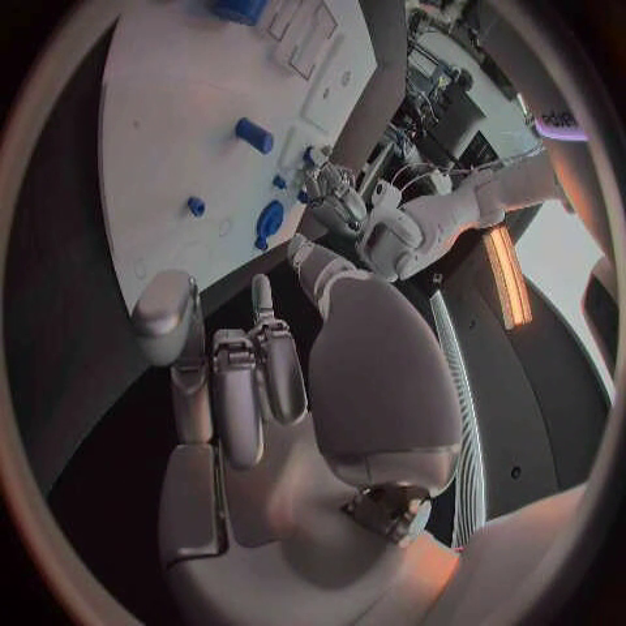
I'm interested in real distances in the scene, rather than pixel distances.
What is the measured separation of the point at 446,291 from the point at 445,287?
0.085 meters

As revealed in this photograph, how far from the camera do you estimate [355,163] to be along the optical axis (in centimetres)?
48.7

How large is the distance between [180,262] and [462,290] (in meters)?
3.071

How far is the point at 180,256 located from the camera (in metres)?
0.160

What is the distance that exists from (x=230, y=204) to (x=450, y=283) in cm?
329.2

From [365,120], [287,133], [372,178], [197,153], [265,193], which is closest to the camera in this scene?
[197,153]

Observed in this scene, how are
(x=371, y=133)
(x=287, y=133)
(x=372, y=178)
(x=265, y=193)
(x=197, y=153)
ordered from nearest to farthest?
(x=197, y=153)
(x=287, y=133)
(x=265, y=193)
(x=371, y=133)
(x=372, y=178)

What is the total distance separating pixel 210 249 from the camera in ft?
0.676

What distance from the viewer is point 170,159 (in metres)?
0.086

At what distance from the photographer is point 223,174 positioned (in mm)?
142

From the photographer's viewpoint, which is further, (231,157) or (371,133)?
(371,133)

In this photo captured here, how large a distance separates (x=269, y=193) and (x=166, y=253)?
0.557 feet

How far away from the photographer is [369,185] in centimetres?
148.3

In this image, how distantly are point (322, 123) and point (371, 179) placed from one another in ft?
5.107

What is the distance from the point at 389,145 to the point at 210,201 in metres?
1.736

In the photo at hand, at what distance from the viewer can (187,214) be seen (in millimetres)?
133

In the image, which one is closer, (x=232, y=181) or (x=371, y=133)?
(x=232, y=181)

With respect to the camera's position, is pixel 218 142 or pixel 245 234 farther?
pixel 245 234

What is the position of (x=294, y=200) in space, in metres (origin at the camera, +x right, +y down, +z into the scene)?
(-0.029, -0.184, 0.329)

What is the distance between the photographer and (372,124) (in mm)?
374

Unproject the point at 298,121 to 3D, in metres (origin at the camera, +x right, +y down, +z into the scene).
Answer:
(-0.014, -0.205, 0.182)

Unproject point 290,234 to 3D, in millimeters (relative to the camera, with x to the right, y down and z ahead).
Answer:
(-46, -161, 429)

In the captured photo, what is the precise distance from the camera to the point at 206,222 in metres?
0.167
